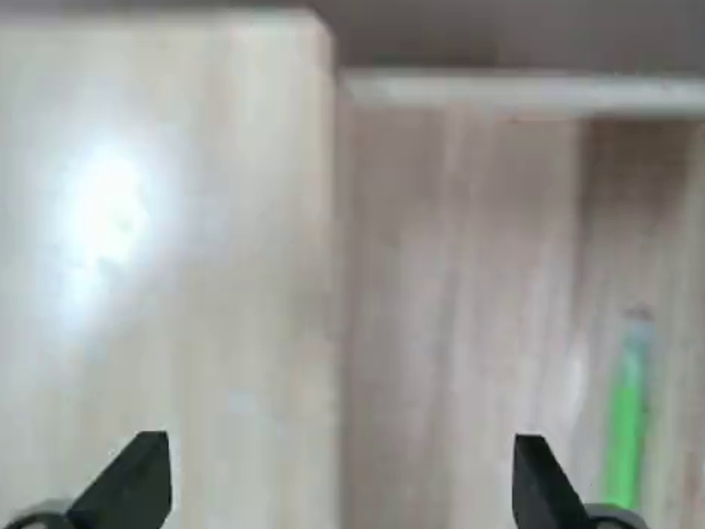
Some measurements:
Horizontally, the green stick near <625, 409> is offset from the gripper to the right.
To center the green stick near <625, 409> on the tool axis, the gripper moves 0.14 metres to the right and 0.06 metres down.
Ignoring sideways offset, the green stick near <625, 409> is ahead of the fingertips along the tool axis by 0.16 metres.
